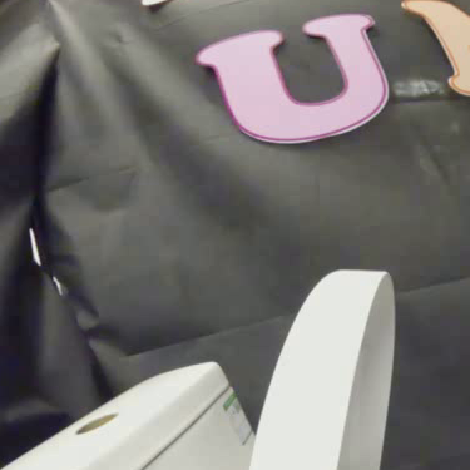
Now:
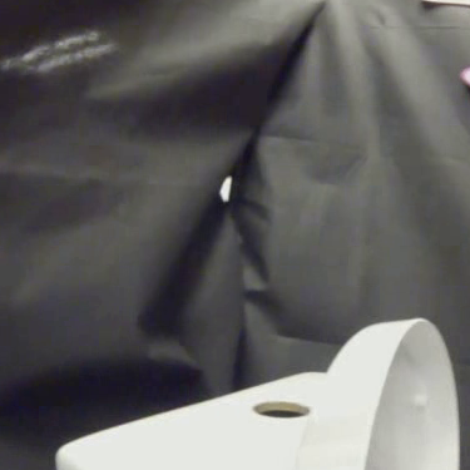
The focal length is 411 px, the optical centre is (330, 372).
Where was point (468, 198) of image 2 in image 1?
[235, 168]
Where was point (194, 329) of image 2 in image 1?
[51, 381]
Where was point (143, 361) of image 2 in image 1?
[4, 426]
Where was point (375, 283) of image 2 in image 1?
[190, 276]
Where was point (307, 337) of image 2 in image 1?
[152, 347]
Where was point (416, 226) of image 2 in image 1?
[200, 212]
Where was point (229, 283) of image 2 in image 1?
[68, 332]
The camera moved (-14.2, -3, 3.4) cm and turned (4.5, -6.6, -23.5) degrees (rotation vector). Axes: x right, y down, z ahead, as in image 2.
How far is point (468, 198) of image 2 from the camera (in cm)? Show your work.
In image 1: (235, 168)
Lens distortion: too large to triangulate
Depth by eye ≈ 53.7 cm
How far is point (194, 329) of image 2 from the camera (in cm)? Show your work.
In image 1: (51, 381)
Lens distortion: too large to triangulate
Depth by eye ≈ 48.2 cm
